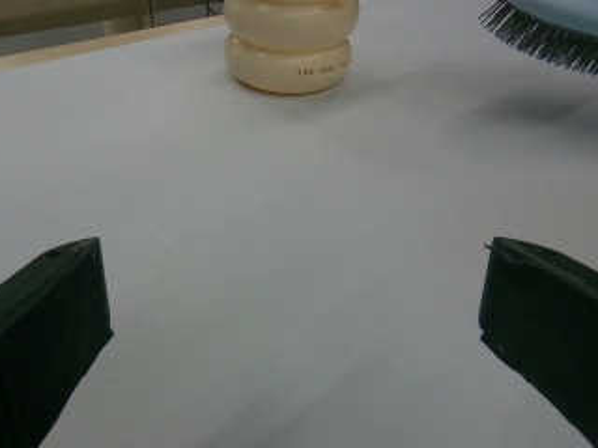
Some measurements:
Measured from the camera, is the hairbrush at (585,30) farther than point (219,224)?

Yes.

From where this photo was taken, how far away is point (195,79)?

32.9 centimetres.

Please verify whether the lens is less than 20 centimetres from point (279,417).

Yes.

